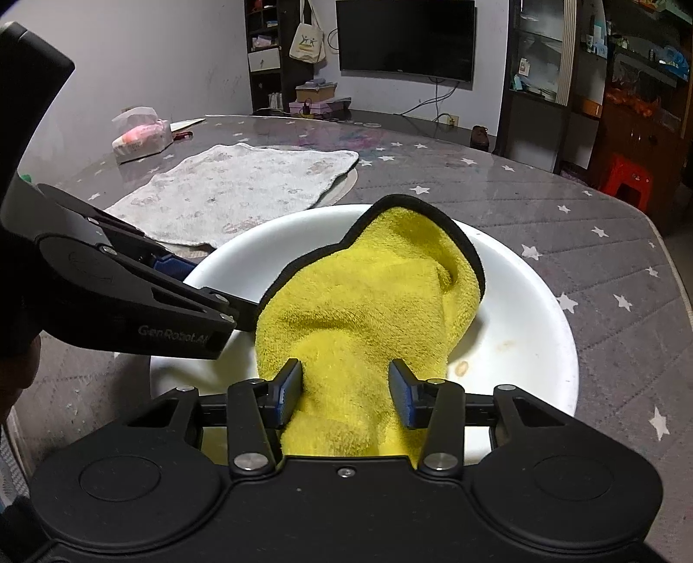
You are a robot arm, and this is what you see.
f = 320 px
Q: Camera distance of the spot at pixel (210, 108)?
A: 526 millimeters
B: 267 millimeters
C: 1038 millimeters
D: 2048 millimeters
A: D
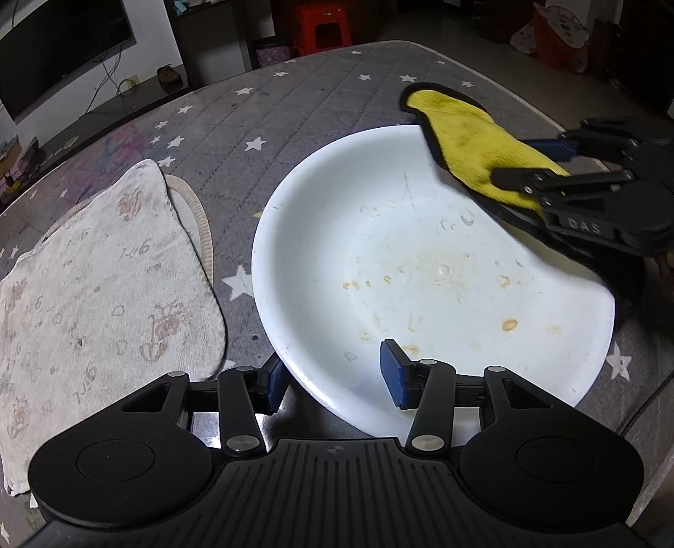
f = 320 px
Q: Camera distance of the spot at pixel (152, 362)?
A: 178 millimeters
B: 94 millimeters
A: A
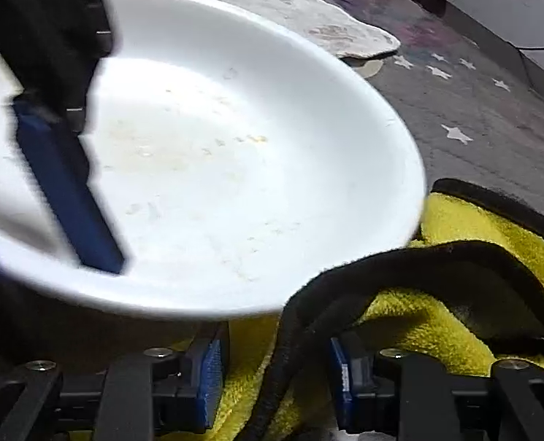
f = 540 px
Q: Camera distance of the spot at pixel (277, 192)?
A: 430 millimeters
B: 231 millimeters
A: B
